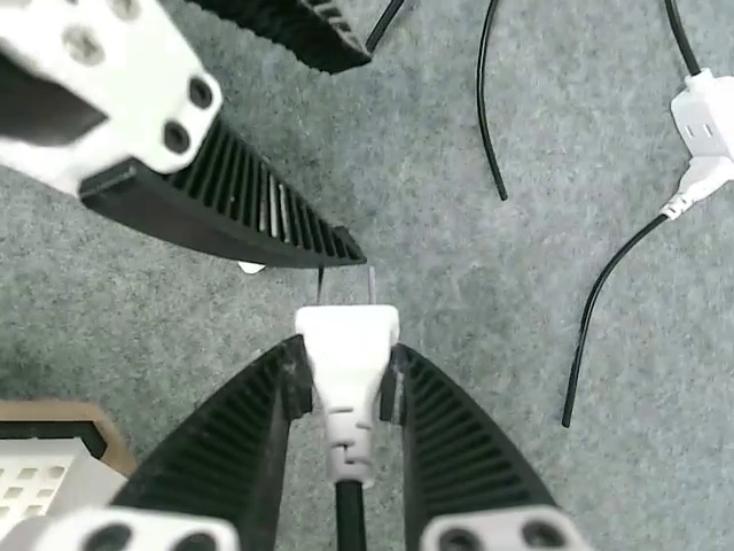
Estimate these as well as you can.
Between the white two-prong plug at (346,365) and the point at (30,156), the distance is 7 centimeters.
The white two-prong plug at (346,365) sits 11 centimeters from the camera.
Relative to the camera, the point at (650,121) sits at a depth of 27 centimeters.
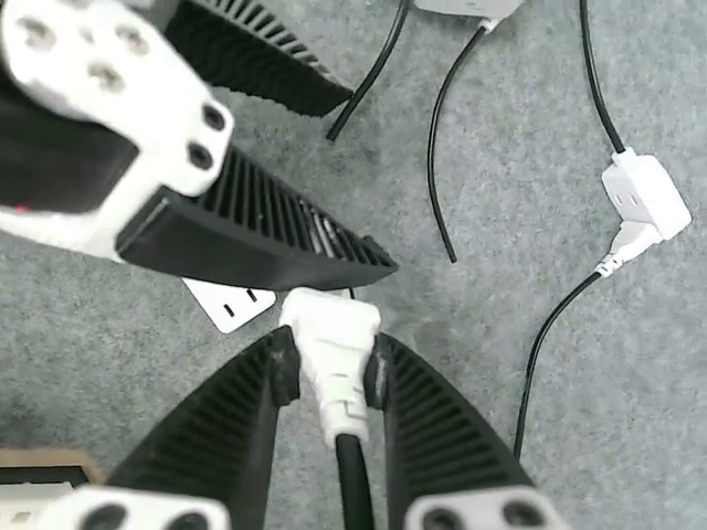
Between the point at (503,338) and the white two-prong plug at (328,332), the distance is 20 centimeters.
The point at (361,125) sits 25 centimeters from the camera.
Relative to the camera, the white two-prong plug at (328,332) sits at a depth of 12 centimeters.
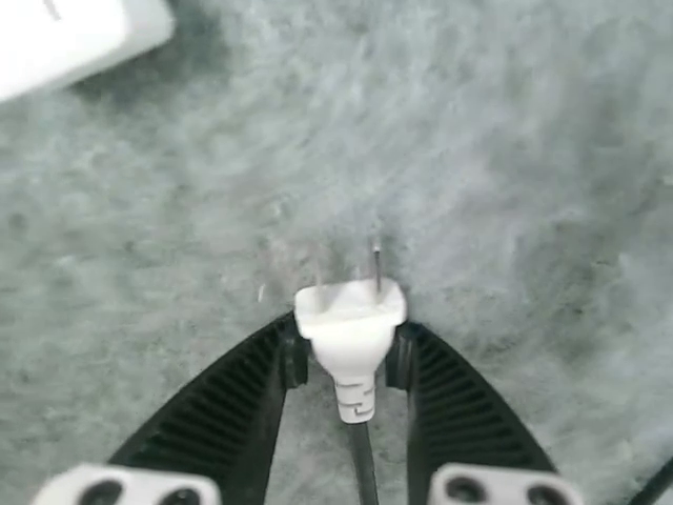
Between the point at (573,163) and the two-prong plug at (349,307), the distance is 6 centimeters.
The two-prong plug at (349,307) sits 11 centimeters from the camera.
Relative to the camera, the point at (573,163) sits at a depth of 10 centimeters.
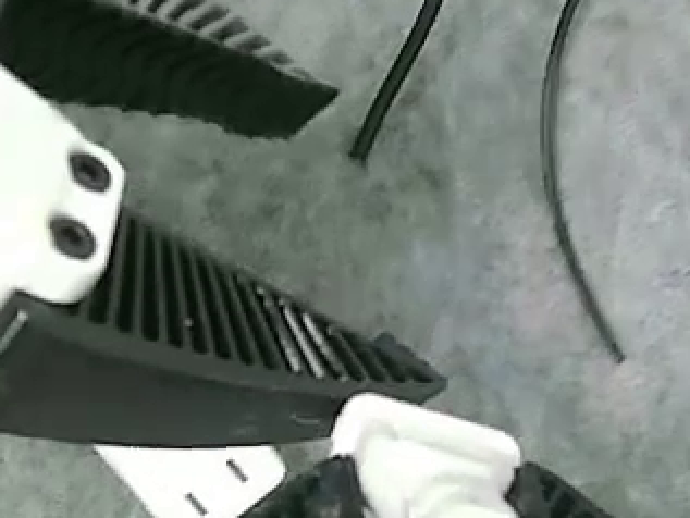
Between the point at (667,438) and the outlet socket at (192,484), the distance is 14 centimeters.
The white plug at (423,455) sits 12 centimeters from the camera.
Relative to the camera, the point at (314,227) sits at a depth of 26 centimeters.
